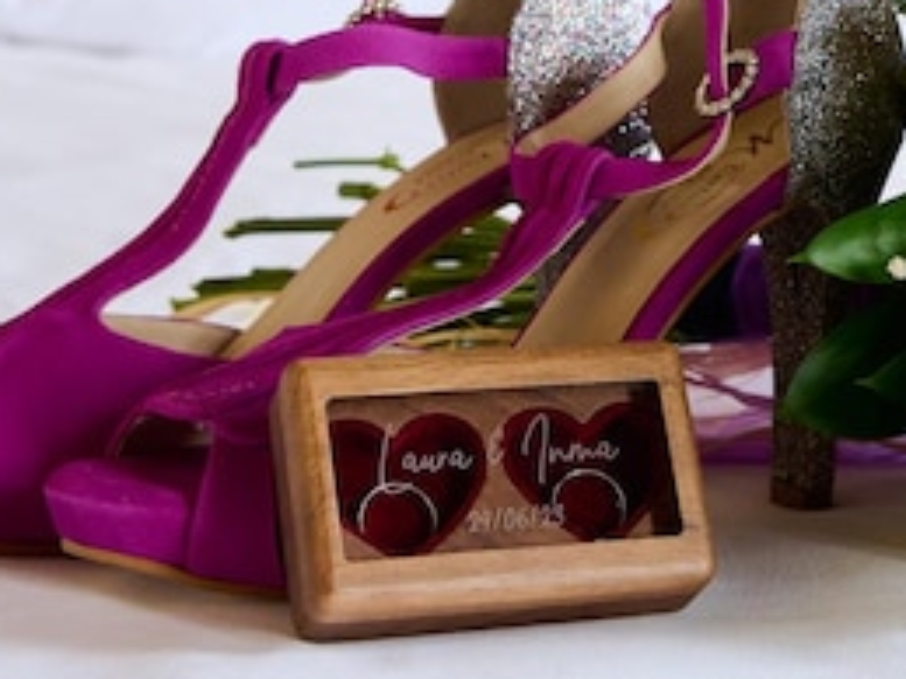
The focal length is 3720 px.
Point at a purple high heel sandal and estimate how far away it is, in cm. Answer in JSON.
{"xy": [641, 225], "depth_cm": 112.3}
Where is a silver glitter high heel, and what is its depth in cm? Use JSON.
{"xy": [778, 131], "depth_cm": 111.5}
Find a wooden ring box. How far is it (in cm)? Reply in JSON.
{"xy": [487, 488], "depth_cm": 98.7}
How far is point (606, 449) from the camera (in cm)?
100.4
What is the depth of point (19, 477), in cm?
103.2
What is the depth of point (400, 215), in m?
1.176
